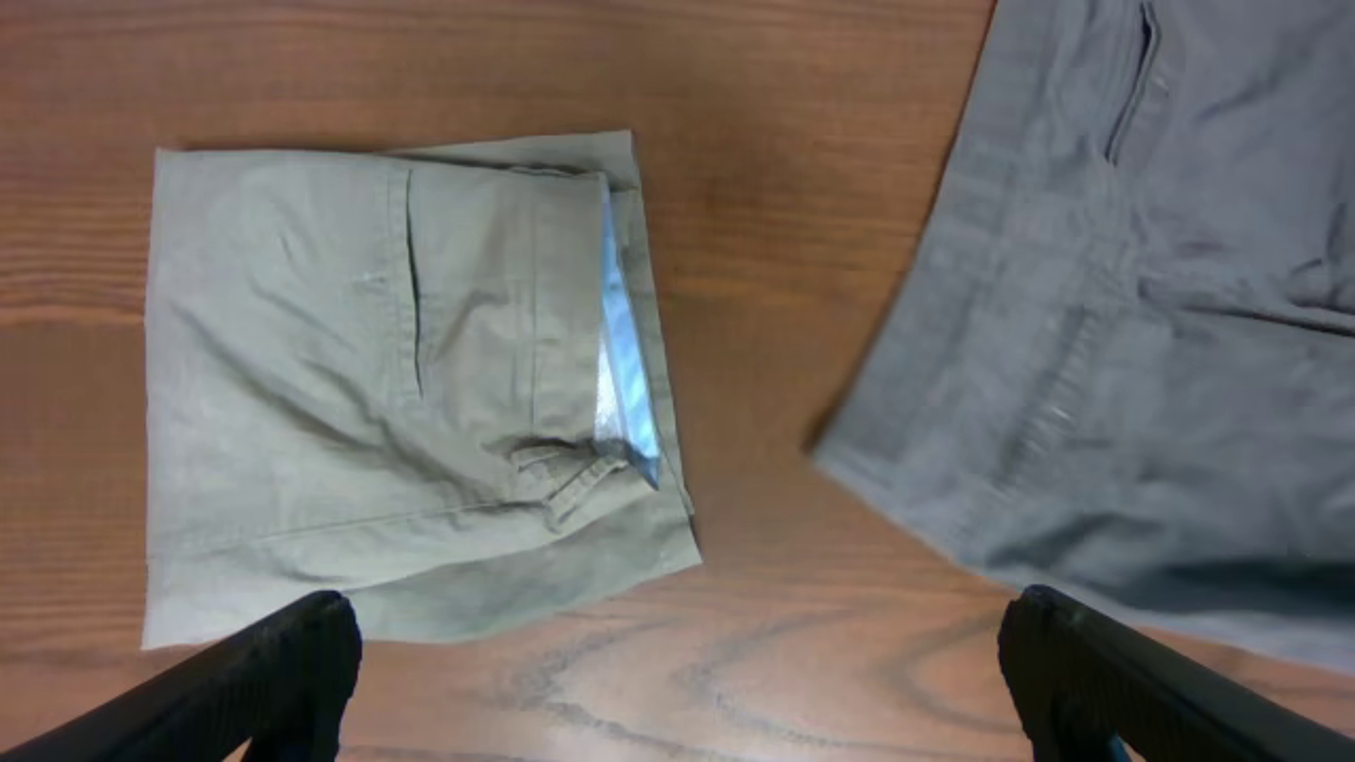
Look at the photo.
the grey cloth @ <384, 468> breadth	0.28 m
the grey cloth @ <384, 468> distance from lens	0.36 m
